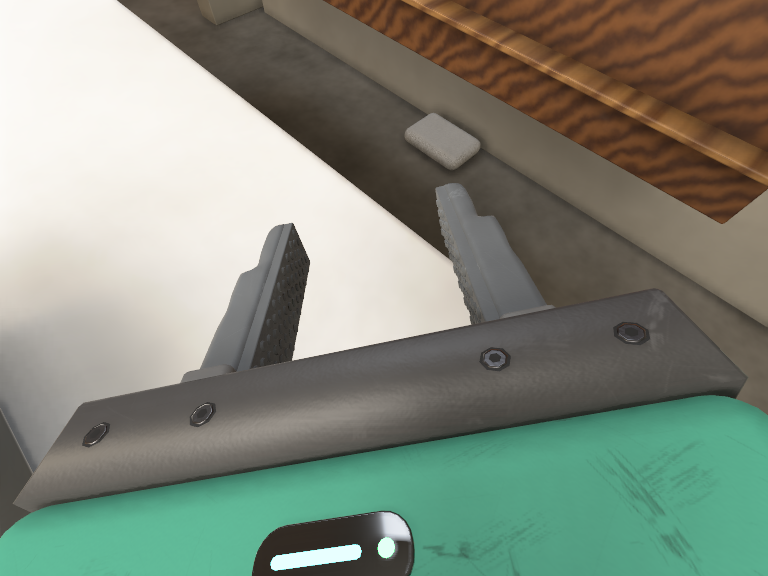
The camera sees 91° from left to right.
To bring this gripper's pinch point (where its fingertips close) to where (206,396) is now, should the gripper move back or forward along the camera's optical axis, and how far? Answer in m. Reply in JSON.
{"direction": "back", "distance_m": 0.082}

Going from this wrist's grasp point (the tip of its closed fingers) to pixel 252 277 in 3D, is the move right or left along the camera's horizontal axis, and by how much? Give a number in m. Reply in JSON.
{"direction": "left", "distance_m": 0.036}

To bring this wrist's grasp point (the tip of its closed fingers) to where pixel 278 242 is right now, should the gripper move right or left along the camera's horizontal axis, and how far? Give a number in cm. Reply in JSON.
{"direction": "left", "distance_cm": 3.2}

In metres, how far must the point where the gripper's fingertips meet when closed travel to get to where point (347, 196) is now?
0.212

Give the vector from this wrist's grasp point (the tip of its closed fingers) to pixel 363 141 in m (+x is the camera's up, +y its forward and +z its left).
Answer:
(0.546, 1.314, 0.074)

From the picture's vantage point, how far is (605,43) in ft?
1.497

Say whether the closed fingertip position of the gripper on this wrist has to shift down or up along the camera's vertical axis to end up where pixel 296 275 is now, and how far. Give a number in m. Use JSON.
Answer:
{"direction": "down", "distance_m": 0.020}

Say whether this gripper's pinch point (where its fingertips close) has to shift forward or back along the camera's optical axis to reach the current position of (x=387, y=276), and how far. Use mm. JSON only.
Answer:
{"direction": "forward", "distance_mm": 159}

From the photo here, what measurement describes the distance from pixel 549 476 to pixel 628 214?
1.402m

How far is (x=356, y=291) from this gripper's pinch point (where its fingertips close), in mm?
155

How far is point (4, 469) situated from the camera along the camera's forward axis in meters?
0.209

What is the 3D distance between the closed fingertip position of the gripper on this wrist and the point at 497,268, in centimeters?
6.8

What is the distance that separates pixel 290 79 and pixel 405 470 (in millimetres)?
1903

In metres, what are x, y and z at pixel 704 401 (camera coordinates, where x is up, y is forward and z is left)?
(-0.014, 0.048, -0.041)

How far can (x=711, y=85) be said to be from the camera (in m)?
0.410

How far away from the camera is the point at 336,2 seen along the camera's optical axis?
0.728 meters

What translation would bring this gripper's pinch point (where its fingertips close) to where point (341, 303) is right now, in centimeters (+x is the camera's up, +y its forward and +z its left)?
(-3.7, 14.6, 2.8)

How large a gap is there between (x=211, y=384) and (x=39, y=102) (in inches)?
20.79

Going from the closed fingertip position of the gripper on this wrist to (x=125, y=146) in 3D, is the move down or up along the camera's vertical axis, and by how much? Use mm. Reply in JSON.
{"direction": "up", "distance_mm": 117}

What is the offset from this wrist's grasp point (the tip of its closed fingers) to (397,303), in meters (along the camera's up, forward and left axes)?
(-0.037, 0.147, -0.017)
